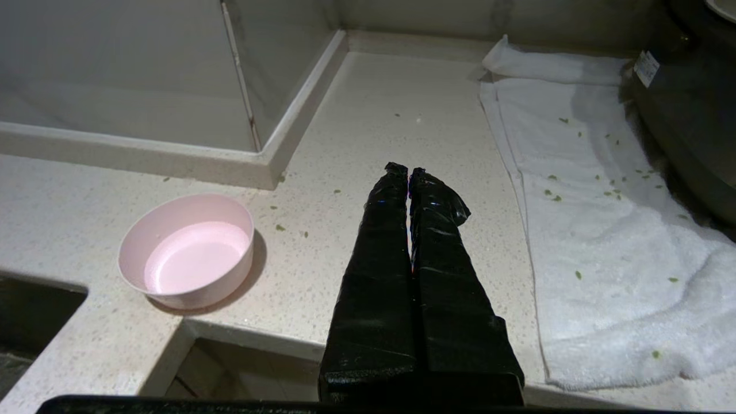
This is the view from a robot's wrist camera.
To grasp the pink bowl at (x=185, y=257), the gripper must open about 120 mm.
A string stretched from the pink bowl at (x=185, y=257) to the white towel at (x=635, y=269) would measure 451 mm.
